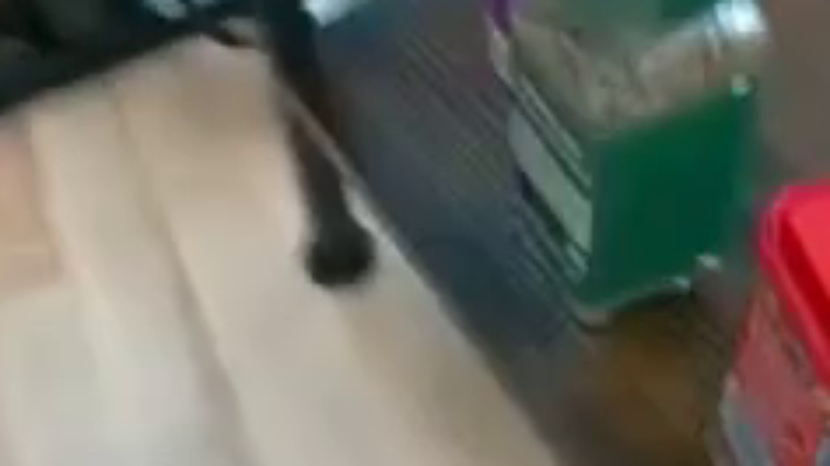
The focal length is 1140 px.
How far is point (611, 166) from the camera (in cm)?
24.8
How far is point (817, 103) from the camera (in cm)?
32.2
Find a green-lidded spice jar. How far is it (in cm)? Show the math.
Pixel: (639, 33)
Edges: (506, 77), (754, 77)
Apparent size = 754 − 506 = 248 px
Actual size ≈ 5.1 cm
Distance from the camera = focal length × actual size ÷ apparent size = 1140 × 5.1 ÷ 248 = 23.4 cm
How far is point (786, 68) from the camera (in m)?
0.331
